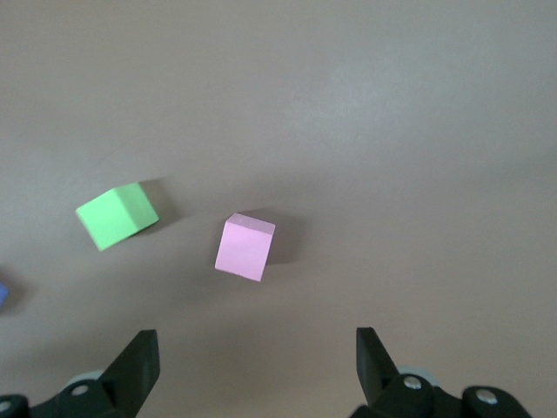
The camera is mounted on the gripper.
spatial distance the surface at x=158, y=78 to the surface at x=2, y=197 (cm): 29
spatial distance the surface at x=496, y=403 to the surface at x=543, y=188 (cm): 44
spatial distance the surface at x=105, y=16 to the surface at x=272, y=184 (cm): 30
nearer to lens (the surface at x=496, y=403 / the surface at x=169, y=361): surface at x=496, y=403
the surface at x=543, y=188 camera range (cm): 42
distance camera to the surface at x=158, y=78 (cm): 44
